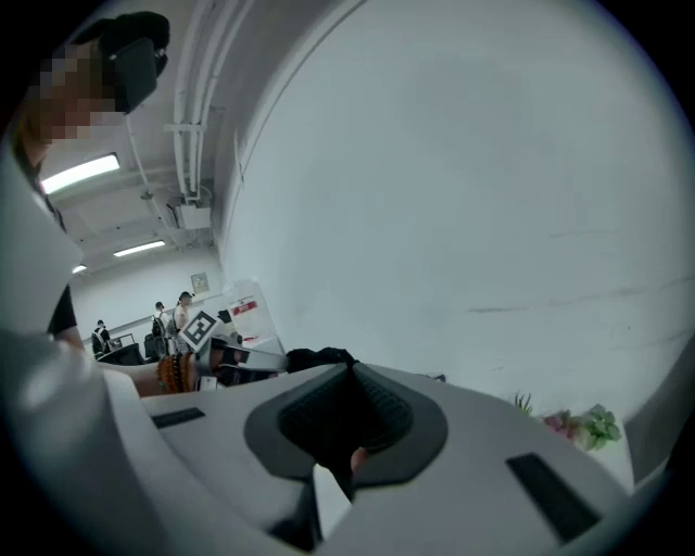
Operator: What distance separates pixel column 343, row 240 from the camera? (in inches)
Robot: 18.2 in
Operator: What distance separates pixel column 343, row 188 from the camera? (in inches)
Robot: 16.4 in
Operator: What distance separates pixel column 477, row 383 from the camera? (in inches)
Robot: 10.5 in
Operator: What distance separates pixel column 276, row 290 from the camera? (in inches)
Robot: 37.6 in
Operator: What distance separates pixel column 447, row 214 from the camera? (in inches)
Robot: 10.2 in
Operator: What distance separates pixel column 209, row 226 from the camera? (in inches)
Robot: 106.6 in
